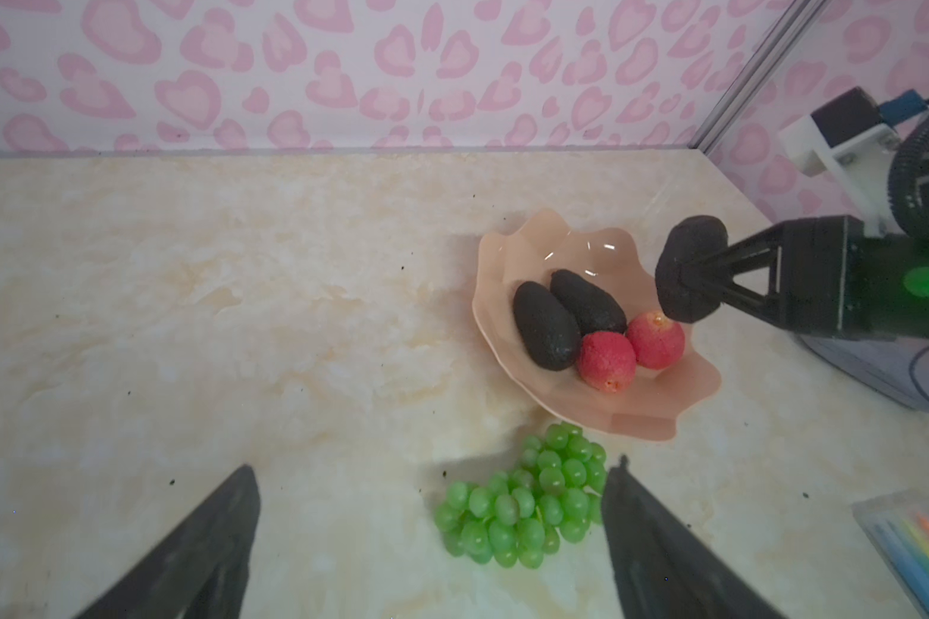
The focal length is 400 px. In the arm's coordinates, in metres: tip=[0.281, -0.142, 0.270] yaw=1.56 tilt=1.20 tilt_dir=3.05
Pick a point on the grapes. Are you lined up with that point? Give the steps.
Grapes: pixel (526, 498)
Spot straight below the gripper: (357, 596)
Offset right in the picture ≈ 0.113 m
Offset up in the picture ≈ 0.049 m
Picture right, in the arm's axes = (cos(yaw), sin(yaw)) = (cos(1.56), sin(1.56)) = (0.011, 1.000)
Picture up, in the arm's axes = (-sin(yaw), cos(yaw)) = (-1.000, 0.011)
Move = offset right × picture right + offset up × picture up = 0.113 × (0.011, 1.000) + 0.049 × (-1.000, 0.011) = (-0.048, 0.114) m
New position = tip + move = (0.281, -0.142) + (-0.048, 0.114) = (0.233, -0.028) m
Distance to move = √((-0.048)² + 0.114²) = 0.124 m
Lined up (within 0.02 m)? 0.124 ≥ 0.02, so no
